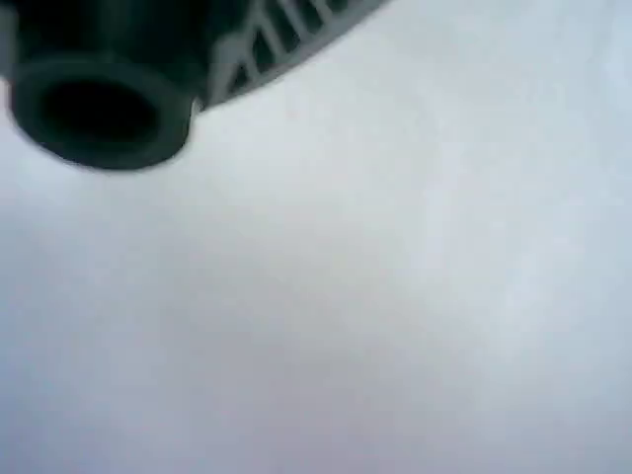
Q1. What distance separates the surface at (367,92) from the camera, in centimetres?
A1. 14.1 centimetres.

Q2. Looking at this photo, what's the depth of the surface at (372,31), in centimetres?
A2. 13.3 centimetres.

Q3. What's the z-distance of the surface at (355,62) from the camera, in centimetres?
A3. 13.7 centimetres.

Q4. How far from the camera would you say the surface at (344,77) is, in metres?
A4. 0.139 metres.

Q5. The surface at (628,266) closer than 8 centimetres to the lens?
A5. No.

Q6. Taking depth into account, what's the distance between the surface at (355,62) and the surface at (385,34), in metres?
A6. 0.012 metres.

